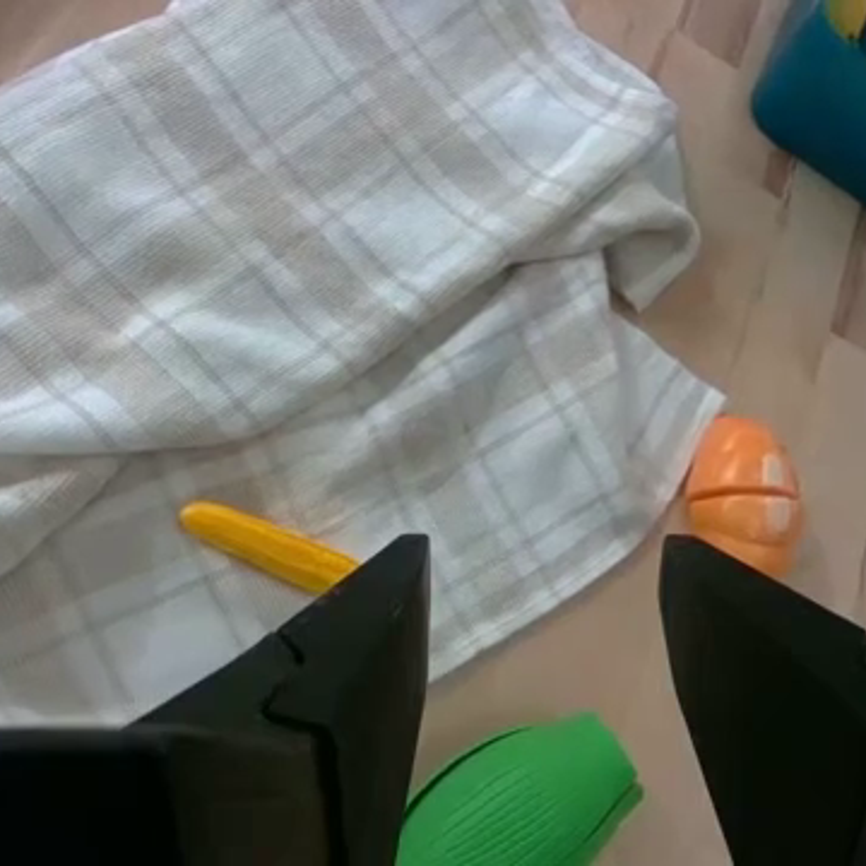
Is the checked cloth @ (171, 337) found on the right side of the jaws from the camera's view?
No
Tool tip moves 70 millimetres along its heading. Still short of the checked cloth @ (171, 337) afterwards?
Yes
